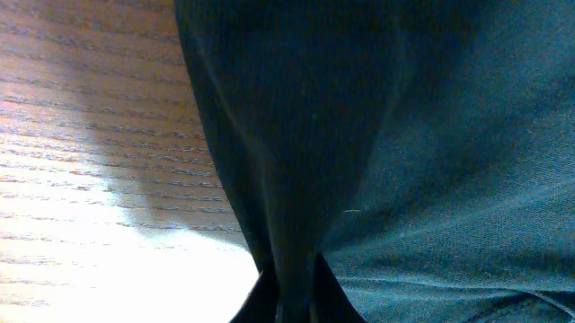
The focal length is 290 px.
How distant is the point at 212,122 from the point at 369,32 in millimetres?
41

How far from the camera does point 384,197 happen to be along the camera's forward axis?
0.084 metres

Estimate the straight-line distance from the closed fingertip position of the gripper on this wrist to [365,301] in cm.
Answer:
3.5

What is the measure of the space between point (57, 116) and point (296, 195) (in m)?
0.059

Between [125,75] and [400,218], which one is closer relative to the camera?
[125,75]

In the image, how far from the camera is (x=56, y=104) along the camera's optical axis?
6.4 centimetres

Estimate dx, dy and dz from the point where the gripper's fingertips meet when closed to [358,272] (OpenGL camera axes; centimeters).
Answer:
(2.4, -0.3, -0.2)

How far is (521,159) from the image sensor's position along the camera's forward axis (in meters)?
0.081

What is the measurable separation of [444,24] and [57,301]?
0.426ft

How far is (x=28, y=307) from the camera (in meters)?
0.087

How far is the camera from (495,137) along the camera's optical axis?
78 millimetres

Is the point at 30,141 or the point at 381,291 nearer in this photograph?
the point at 30,141

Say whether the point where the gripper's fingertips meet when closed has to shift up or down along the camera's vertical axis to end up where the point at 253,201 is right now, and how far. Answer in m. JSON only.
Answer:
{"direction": "up", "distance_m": 0.023}

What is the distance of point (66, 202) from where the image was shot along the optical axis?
0.244ft

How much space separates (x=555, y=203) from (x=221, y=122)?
0.351ft

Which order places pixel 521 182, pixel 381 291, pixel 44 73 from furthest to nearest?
pixel 381 291 > pixel 521 182 > pixel 44 73

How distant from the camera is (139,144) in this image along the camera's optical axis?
0.071 meters

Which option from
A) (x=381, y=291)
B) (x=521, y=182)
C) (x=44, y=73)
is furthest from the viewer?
(x=381, y=291)

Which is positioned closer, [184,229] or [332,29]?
[332,29]

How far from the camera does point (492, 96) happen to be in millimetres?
72

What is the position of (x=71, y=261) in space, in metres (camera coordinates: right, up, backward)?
(-0.062, -0.028, -0.082)

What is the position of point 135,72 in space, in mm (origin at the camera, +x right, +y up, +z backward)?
(-34, 20, -64)

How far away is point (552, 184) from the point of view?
8.7 centimetres

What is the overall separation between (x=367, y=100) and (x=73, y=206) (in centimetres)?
8.0

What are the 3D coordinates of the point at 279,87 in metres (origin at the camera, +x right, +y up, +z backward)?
(-0.002, 0.017, -0.066)

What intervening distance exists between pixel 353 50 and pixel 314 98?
13 mm

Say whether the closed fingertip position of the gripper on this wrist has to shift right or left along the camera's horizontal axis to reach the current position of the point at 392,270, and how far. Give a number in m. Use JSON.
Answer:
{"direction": "right", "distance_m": 0.036}
